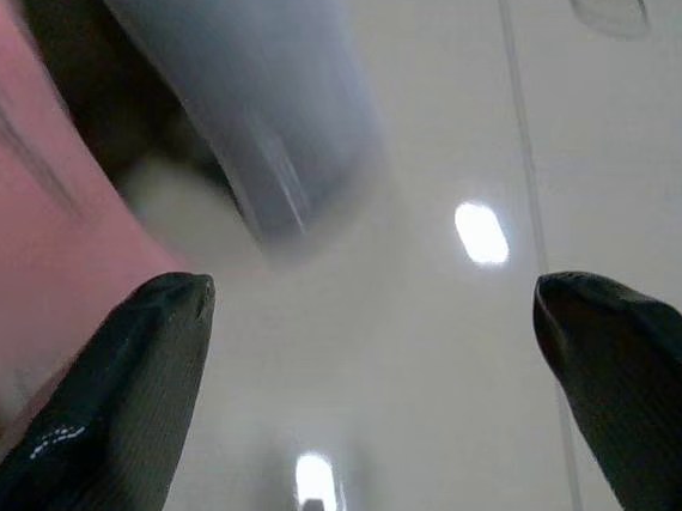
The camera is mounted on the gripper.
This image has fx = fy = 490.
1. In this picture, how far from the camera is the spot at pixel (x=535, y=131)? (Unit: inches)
28.7 in.
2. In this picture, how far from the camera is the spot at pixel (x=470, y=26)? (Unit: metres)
0.808 m.
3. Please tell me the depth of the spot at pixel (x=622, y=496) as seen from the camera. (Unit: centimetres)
7.9 cm.
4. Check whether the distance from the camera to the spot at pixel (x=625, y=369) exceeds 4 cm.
Yes.
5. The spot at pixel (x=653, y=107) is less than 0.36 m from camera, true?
No.
